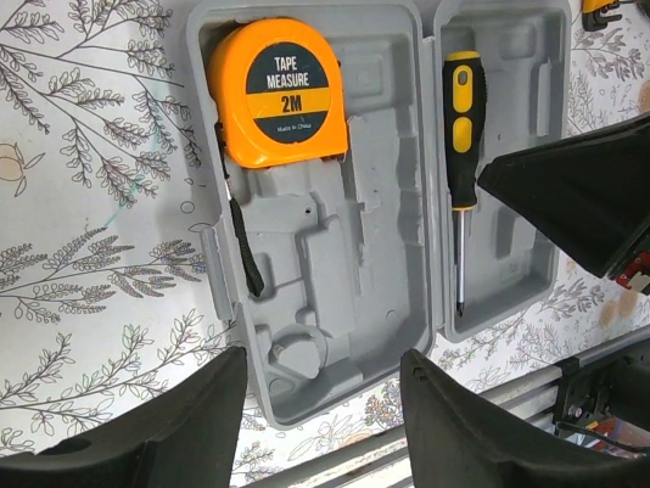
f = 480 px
The side offset from the fingertips to the case at <352, 239> works out to 15mm right.
The axial distance from the jaws to the screwdriver at <464, 77> is 165mm.
Depth-wise, along the approach, the case at <352, 239> lies in front of the fingers by 108mm.
Along the gripper's pointing direction, the tape measure at <274, 72> lies ahead of the fingertips by 113mm.
